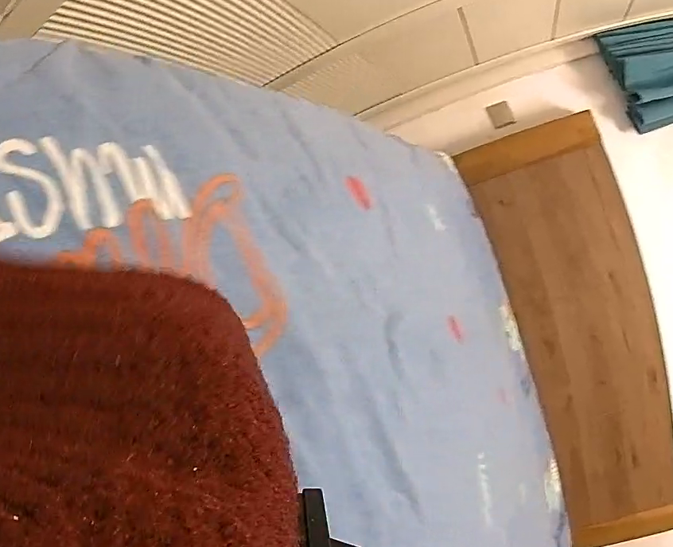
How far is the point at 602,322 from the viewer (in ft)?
4.952

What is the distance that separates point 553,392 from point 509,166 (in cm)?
78.7

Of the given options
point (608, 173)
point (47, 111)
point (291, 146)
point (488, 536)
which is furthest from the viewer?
point (608, 173)

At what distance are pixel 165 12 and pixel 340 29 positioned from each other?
1.353 ft

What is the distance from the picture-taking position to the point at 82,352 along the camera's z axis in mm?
108

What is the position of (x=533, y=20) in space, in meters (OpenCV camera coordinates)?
(0.552, -0.721, 1.155)

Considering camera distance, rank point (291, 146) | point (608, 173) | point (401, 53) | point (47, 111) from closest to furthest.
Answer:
point (47, 111) < point (291, 146) < point (401, 53) < point (608, 173)

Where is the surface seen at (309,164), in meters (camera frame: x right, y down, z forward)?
(-0.019, -0.087, 0.383)

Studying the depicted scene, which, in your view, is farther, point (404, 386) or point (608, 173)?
point (608, 173)

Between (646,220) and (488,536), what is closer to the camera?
(488,536)

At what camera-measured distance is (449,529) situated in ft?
1.354

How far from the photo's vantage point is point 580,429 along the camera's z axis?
157.2cm

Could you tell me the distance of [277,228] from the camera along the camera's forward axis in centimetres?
30.2

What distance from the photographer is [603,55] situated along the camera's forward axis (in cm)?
141.1

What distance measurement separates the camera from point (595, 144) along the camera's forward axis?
1.444 metres

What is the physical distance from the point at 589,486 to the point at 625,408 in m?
0.340

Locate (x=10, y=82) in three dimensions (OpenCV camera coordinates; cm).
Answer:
(-13.0, -8.9, 16.3)

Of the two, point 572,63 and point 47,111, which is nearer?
point 47,111

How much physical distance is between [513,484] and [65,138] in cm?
80.2

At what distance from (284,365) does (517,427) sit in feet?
2.596

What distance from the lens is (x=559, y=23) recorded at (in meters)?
1.203

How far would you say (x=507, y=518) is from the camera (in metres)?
0.643

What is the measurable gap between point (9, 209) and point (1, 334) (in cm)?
5.9
